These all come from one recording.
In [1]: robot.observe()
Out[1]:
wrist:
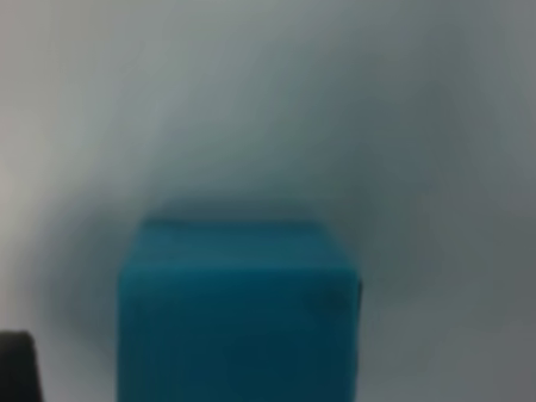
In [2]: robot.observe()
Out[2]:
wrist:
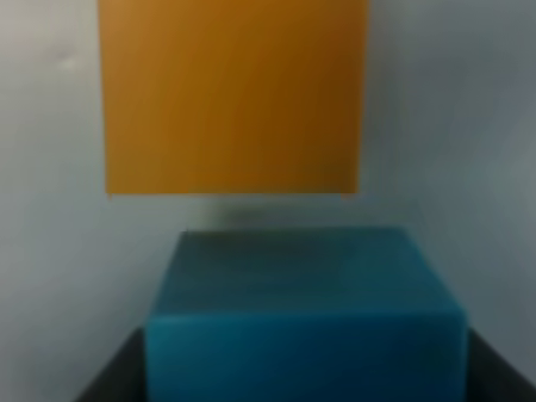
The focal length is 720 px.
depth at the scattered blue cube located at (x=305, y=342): 0.097 m
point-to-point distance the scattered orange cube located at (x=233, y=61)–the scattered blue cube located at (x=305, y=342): 0.043 m
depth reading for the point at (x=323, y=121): 0.112 m
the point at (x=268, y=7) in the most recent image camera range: 0.107 m
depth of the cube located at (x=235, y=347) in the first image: 0.115 m
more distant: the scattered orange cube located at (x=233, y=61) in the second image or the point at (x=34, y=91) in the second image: The point at (x=34, y=91) in the second image
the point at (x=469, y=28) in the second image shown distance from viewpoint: 0.145 m
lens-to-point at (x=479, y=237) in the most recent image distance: 0.157 m
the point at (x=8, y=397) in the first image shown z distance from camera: 0.107 m
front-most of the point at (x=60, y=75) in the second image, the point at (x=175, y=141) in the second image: The point at (x=175, y=141) in the second image
